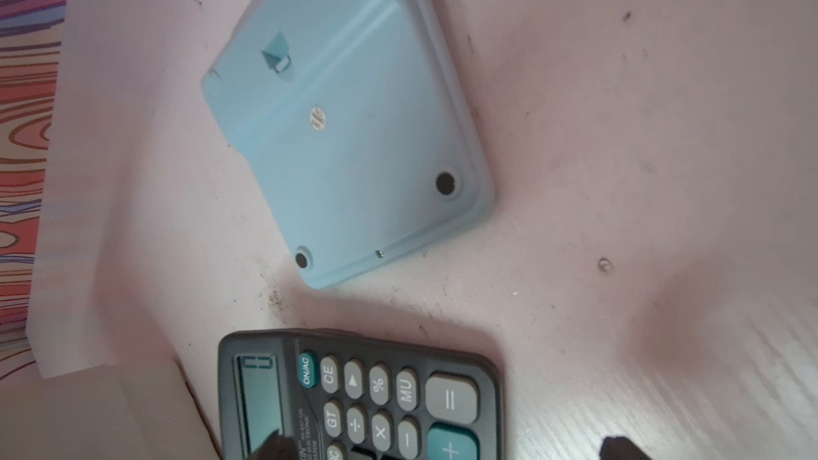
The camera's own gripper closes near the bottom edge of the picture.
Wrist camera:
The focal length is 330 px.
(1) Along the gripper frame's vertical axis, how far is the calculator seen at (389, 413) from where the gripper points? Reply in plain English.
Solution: The up/down move of the end effector in its own frame that lines it up with the calculator seen at (389, 413) is 1.6in down.
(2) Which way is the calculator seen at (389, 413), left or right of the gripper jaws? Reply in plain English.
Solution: In the photo, the calculator seen at (389, 413) is found to the left of the gripper.
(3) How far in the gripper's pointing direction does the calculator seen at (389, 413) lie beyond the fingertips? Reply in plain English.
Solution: In the pointing direction, the distance still to close between the jaws and the calculator seen at (389, 413) is 1.9in.
